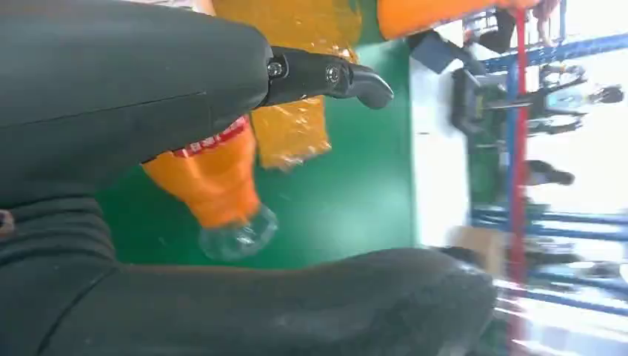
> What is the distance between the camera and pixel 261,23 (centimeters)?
approx. 28.9 centimeters
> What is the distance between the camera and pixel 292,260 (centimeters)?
approx. 33.0 centimeters
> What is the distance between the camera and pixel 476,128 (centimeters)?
approx. 94.7 centimeters
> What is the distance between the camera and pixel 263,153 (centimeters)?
approx. 29.2 centimeters
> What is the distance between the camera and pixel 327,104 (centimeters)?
approx. 39.4 centimeters
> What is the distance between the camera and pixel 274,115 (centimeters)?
approx. 30.5 centimeters
